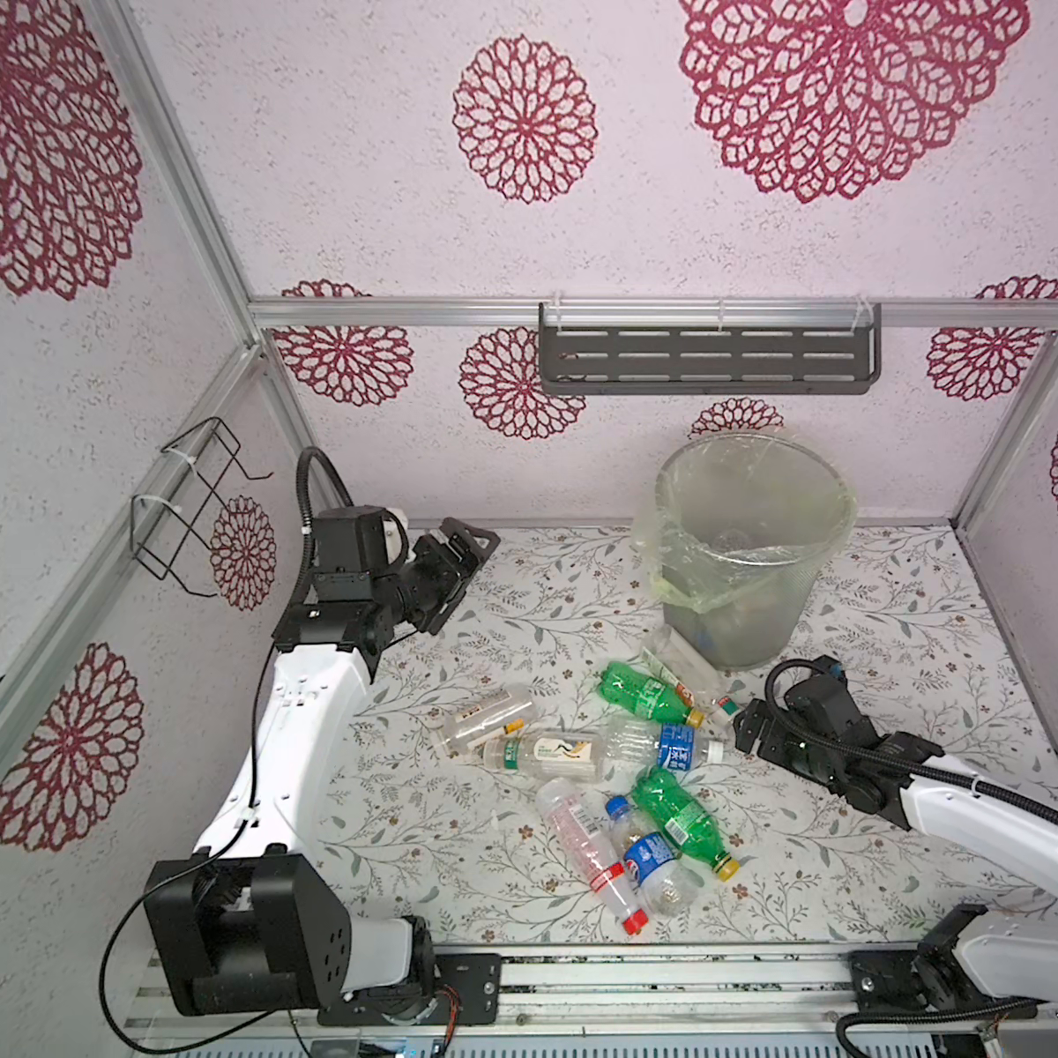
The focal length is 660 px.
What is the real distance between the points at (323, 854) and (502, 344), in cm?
76.4
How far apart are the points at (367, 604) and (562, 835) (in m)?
0.411
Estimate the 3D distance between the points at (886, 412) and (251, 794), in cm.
105.8
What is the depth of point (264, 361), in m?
0.971
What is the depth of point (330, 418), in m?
1.099
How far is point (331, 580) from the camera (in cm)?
60.2
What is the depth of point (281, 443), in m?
1.086
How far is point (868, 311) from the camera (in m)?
0.933
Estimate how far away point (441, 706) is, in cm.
99.4
